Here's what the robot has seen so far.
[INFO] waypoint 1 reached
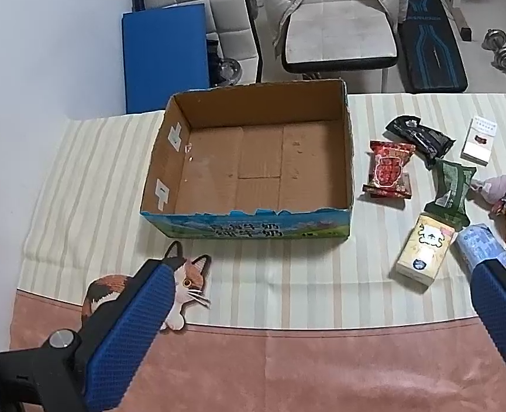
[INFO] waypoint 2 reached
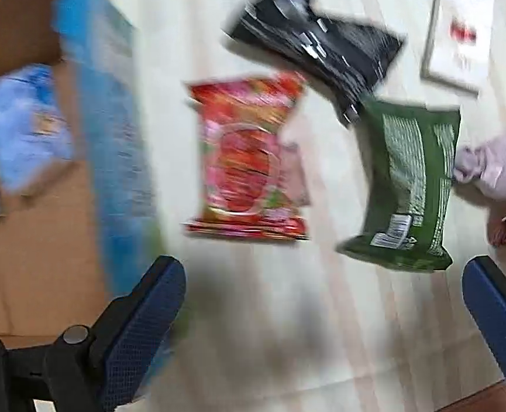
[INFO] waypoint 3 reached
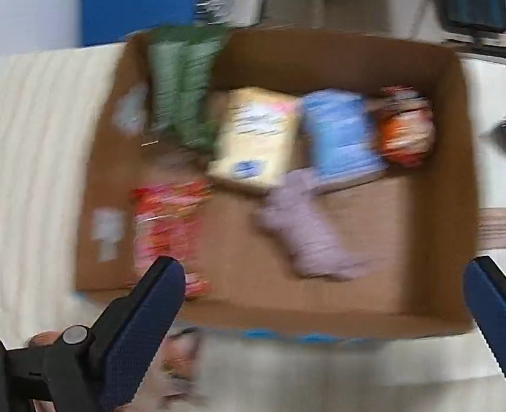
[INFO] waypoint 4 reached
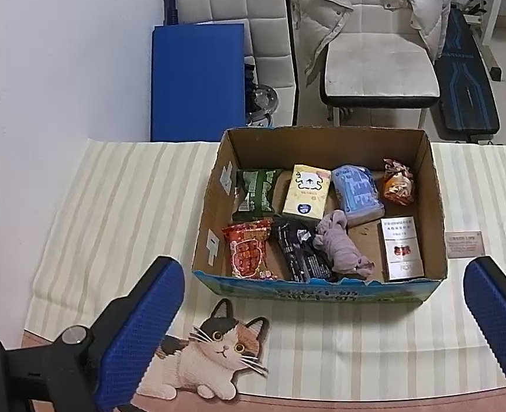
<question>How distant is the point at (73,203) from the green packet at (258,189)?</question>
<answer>0.427 meters</answer>
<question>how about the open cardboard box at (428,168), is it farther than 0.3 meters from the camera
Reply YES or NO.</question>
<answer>YES</answer>
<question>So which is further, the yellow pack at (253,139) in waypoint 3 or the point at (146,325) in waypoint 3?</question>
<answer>the yellow pack at (253,139) in waypoint 3</answer>
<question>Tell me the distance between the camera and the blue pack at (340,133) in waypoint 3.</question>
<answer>0.330 meters</answer>
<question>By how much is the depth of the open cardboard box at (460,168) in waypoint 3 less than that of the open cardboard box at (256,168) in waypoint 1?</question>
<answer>0.392 meters</answer>
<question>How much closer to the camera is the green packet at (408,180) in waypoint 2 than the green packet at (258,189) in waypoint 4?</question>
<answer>0.365 meters</answer>
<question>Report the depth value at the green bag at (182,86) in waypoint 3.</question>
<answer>0.297 meters</answer>
